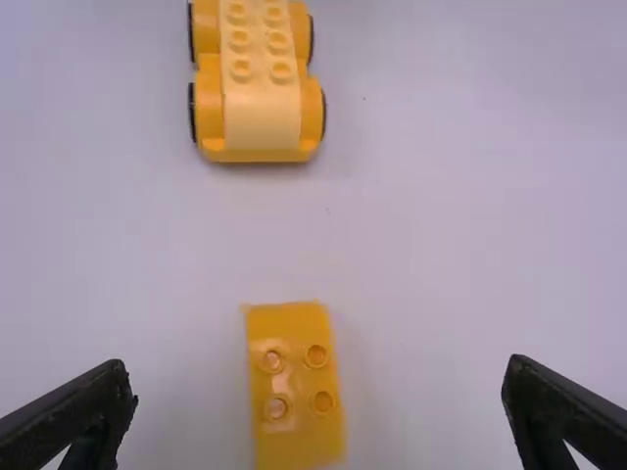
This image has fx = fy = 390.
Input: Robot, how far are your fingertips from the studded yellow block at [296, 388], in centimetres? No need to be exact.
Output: 4 cm
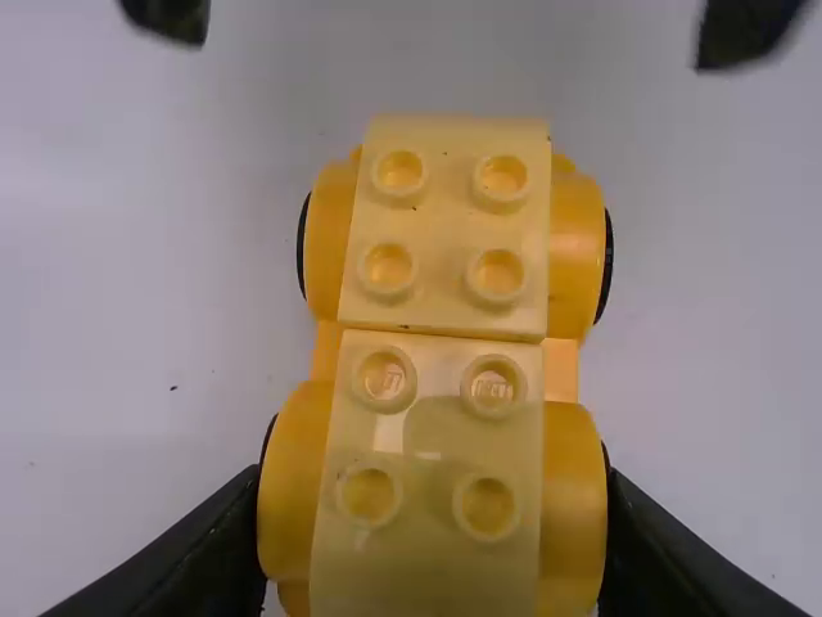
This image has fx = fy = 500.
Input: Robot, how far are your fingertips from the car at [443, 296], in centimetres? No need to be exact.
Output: 4 cm
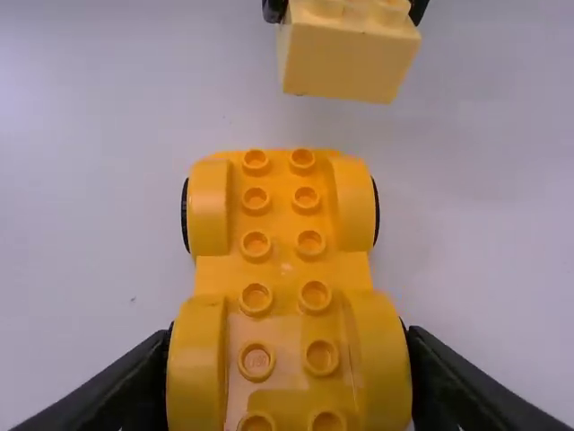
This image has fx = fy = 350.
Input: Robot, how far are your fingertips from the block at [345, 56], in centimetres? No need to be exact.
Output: 8 cm
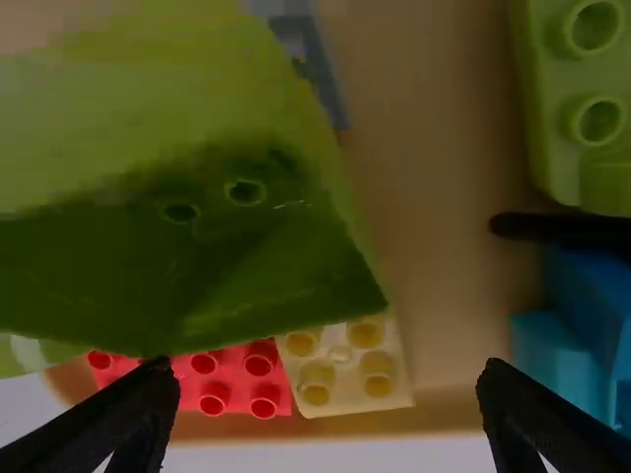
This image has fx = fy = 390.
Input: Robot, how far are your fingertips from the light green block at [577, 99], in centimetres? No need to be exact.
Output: 8 cm
